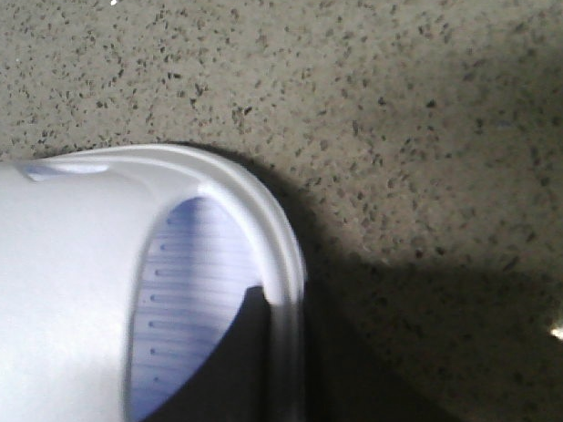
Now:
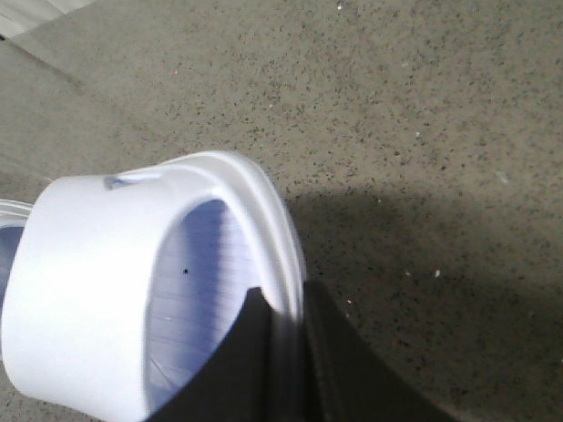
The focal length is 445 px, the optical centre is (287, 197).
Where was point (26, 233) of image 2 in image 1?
out of view
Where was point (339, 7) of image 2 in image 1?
out of view
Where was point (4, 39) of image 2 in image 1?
out of view
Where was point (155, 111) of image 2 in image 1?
out of view
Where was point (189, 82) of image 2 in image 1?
out of view
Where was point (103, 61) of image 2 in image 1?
out of view
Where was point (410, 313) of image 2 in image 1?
[179, 35]
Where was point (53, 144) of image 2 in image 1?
out of view
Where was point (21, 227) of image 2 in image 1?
out of view
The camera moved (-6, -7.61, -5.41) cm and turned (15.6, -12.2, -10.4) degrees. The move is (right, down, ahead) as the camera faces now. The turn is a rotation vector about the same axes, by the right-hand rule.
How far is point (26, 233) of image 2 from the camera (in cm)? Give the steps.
Match in image 1: out of view, so can't triangulate
Depth by eye ~ 13.3 cm
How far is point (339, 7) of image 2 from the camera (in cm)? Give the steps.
Match in image 1: out of view, so can't triangulate
Depth by eye ~ 36.4 cm
